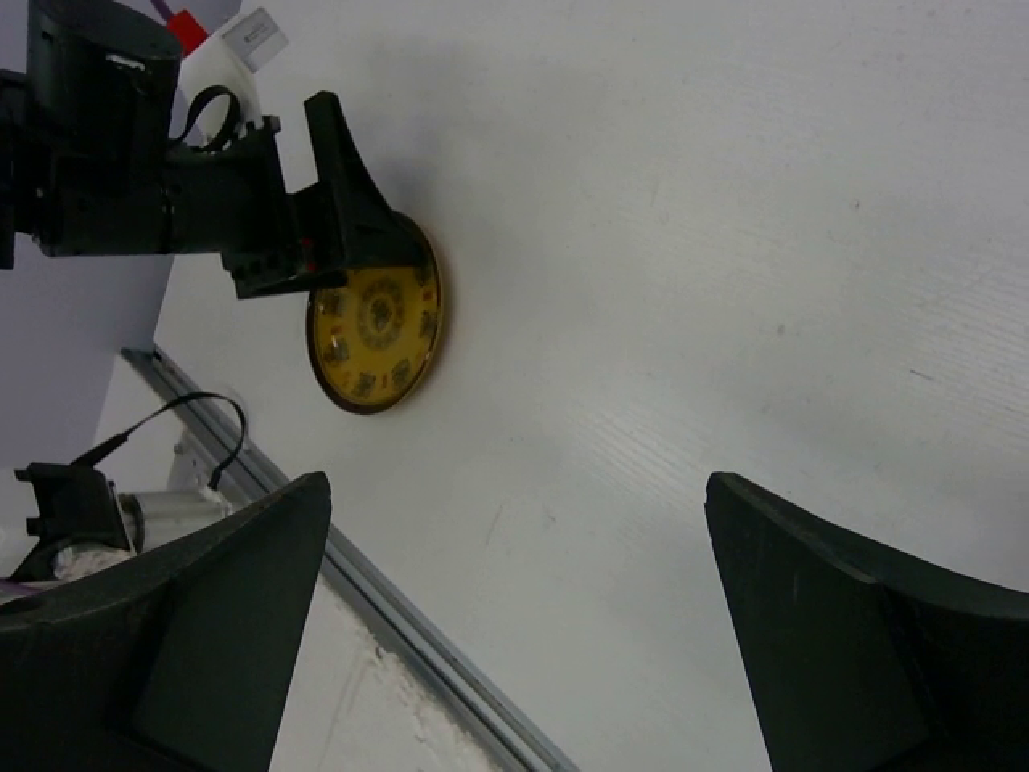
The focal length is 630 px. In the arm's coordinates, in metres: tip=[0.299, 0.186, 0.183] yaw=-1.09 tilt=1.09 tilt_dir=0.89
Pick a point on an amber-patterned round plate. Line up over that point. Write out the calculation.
Amber-patterned round plate: at (373, 328)
Spot straight below the gripper: (762, 472)
Offset right in the picture ≈ -0.277 m
Offset up in the picture ≈ 0.105 m
Picture right, in the arm's axes = (cos(yaw), sin(yaw)) = (cos(-1.09), sin(-1.09)) = (0.462, -0.887)
Picture up, in the arm's axes = (-sin(yaw), cos(yaw)) = (0.887, 0.462)
Move = offset right × picture right + offset up × picture up = -0.277 × (0.462, -0.887) + 0.105 × (0.887, 0.462) = (-0.035, 0.294) m
Goal = tip + move = (0.299, 0.186) + (-0.035, 0.294) = (0.264, 0.480) m
Length of the move = √((-0.035)² + 0.294²) = 0.296 m
Lined up already (within 0.02 m)? 0.296 ≥ 0.02, so no
